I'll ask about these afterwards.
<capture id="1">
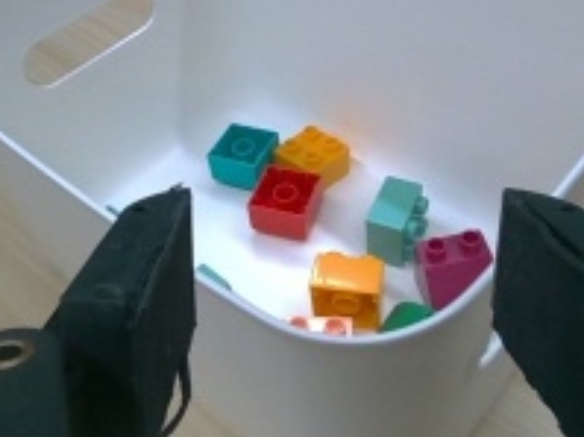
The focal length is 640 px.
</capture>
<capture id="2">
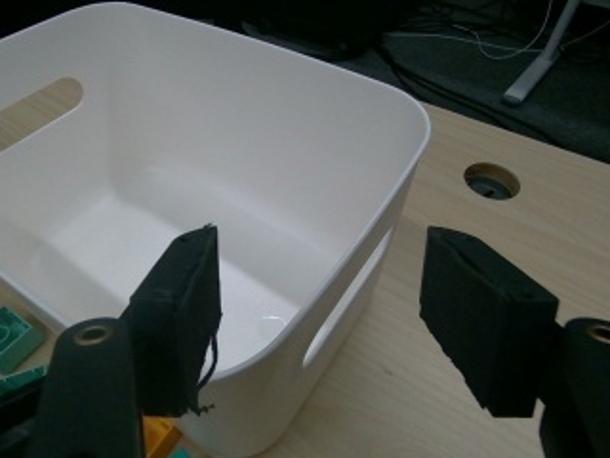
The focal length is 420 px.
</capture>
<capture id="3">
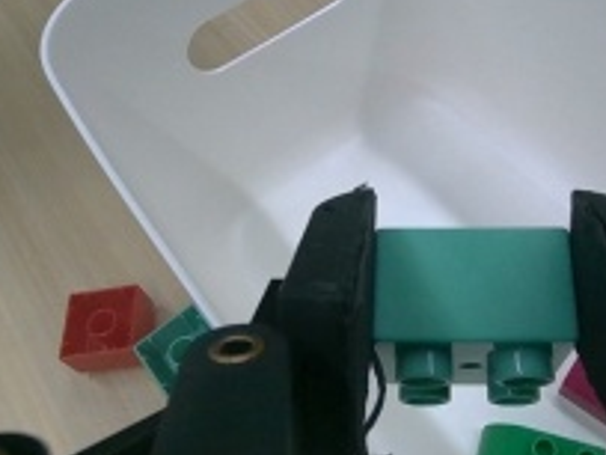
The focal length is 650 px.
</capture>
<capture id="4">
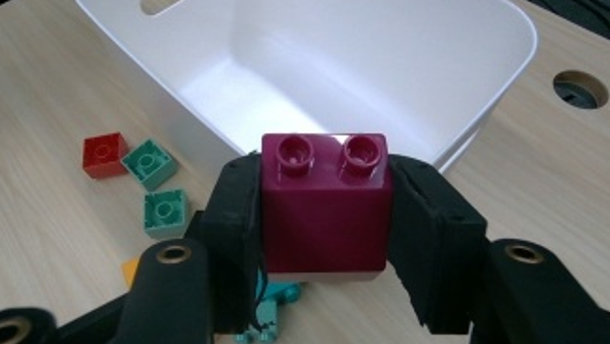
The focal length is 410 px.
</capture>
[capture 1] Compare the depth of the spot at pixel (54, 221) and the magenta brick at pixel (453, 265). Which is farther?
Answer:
The magenta brick at pixel (453, 265)
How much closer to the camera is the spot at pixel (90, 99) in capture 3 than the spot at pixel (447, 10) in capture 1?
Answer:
44 mm
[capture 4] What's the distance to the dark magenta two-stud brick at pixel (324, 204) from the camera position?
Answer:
About 93 mm
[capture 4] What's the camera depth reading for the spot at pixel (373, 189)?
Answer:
About 92 mm
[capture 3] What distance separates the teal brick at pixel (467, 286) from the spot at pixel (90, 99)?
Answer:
About 177 mm
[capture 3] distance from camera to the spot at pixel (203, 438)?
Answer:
About 59 mm
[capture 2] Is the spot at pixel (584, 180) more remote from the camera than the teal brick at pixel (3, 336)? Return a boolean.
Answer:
True
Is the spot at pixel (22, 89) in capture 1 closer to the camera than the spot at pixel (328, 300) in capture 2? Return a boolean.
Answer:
False
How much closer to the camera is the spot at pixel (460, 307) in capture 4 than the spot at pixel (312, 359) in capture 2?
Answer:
109 mm
